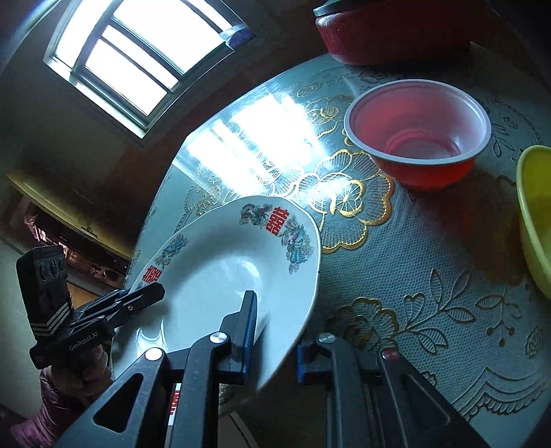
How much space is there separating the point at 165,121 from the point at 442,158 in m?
1.615

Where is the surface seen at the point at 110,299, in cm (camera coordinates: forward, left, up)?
(18.8, 18.8, -7.0)

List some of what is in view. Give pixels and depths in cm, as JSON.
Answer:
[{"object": "plate", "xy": [224, 276], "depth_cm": 17.4}]

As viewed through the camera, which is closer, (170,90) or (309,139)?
(309,139)

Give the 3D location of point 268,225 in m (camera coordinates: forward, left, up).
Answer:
(0.158, 0.001, 0.011)

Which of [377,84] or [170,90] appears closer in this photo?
[377,84]

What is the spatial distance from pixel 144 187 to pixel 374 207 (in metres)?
2.180

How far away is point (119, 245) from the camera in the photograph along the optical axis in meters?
1.763

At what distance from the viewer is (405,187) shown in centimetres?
14.6

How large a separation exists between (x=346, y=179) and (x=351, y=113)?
0.066 m

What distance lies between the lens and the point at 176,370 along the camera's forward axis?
0.202 feet

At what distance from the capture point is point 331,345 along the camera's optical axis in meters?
0.072

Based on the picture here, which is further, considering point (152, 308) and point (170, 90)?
point (170, 90)

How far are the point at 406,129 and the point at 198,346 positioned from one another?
0.745 feet

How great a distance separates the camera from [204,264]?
0.195m

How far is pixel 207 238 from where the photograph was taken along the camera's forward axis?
0.662 ft

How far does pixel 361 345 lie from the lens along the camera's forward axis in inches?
4.64

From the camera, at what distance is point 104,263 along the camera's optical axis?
2.756 m
